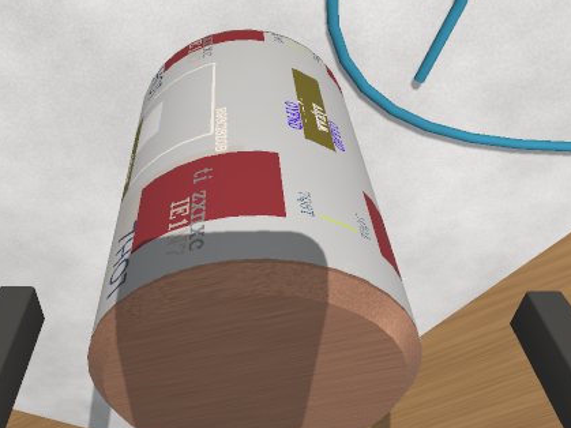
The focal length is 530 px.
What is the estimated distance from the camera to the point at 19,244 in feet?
0.744

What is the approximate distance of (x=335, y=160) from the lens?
0.130 metres

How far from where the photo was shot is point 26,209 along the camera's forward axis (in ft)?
0.703

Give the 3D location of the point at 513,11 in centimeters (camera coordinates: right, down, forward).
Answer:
(7.1, -6.3, 18.1)

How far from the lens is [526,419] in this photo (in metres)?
0.365

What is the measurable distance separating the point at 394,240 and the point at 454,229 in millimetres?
26

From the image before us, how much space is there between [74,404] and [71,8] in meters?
0.249

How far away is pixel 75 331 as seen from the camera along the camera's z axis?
27.1cm

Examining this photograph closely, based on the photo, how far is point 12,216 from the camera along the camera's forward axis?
0.216 metres

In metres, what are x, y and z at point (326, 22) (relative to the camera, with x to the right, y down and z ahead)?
(0.013, -0.061, 0.176)

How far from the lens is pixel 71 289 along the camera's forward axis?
24.9 centimetres

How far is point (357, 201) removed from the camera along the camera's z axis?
123mm
